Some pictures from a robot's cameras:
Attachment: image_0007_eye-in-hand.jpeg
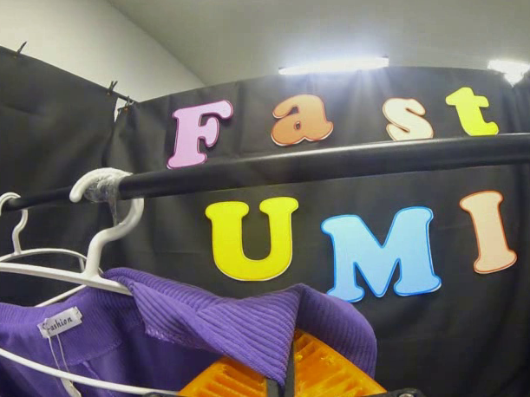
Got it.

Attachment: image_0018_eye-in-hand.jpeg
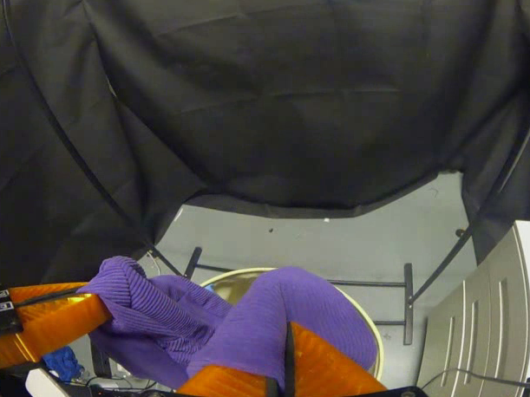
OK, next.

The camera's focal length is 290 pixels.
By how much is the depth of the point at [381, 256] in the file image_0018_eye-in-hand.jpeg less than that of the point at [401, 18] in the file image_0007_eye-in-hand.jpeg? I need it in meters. 0.476 m
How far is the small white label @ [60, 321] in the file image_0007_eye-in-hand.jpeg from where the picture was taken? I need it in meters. About 0.129 m
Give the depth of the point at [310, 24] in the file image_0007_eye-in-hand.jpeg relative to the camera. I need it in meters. About 1.934 m
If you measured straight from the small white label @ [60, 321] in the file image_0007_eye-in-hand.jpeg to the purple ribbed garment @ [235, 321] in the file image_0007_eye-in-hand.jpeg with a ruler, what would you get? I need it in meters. About 0.127 m
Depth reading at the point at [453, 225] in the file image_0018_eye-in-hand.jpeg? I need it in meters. About 1.054 m
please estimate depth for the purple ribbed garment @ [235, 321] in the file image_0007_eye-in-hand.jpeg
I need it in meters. About 0.113 m
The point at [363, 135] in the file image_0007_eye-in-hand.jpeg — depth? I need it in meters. About 0.871 m
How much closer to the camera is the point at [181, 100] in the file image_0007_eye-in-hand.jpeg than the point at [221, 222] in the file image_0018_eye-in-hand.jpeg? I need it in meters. 0.482 m
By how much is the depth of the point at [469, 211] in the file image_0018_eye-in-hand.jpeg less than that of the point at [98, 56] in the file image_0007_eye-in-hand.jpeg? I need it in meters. 0.578 m
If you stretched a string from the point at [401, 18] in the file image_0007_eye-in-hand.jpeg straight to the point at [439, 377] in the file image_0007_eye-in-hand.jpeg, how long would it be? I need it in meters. About 2.633 m
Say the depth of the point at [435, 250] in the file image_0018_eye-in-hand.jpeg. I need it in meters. About 1.040 m
